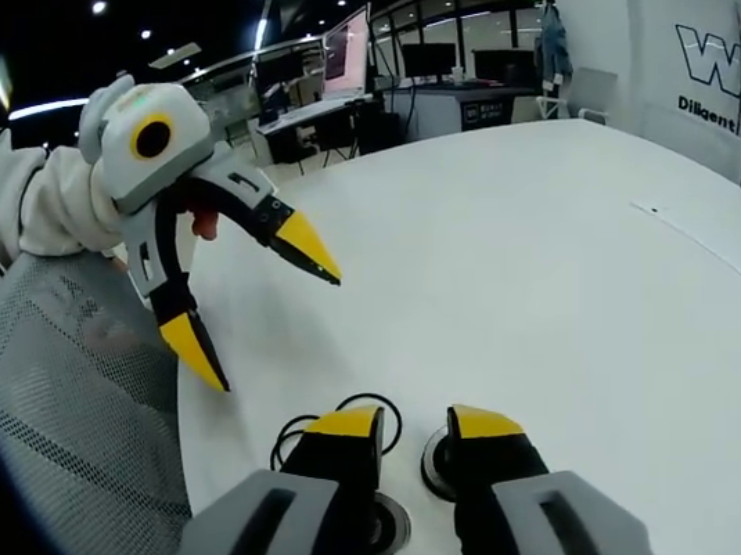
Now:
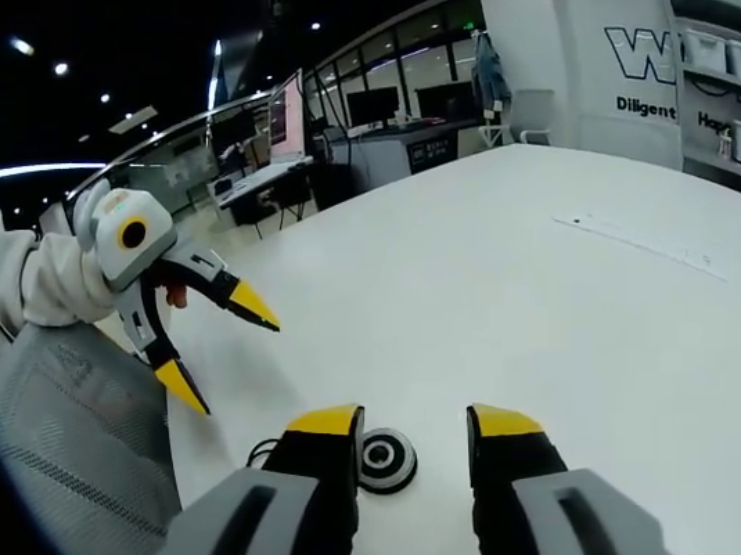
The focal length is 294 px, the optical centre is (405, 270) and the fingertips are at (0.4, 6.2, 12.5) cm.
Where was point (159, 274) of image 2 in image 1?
[185, 196]
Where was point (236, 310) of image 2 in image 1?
[281, 251]
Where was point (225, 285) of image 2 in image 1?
[271, 216]
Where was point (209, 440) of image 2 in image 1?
[226, 413]
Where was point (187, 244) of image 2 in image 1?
[225, 159]
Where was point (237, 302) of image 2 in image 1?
[286, 240]
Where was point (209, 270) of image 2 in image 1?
[252, 194]
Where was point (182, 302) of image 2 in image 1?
[210, 233]
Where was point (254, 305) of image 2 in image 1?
[308, 246]
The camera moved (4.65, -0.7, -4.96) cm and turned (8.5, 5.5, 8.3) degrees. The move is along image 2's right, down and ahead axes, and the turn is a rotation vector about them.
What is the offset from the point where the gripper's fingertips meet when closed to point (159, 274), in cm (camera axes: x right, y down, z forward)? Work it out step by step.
Match in image 1: (185, 196)
Lens distortion: too large to triangulate
Estimated depth ≈ 19.4 cm
Right of the camera ≈ -21.9 cm
Down from the camera ≈ 0.4 cm
From the fingertips = (right, down, depth) − fingertips = (-21.9, 0.4, 19.4) − (0.4, 6.2, 12.5) = (-22.3, -5.8, 6.9) cm
Between the fingers? no
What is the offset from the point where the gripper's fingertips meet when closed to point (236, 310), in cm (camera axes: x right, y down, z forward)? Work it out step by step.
Match in image 1: (281, 251)
Lens distortion: too large to triangulate
Estimated depth ≈ 20.7 cm
Right of the camera ≈ -13.7 cm
Down from the camera ≈ 3.3 cm
From the fingertips = (right, down, depth) − fingertips = (-13.7, 3.3, 20.7) − (0.4, 6.2, 12.5) = (-14.1, -2.9, 8.2) cm
Between the fingers? no
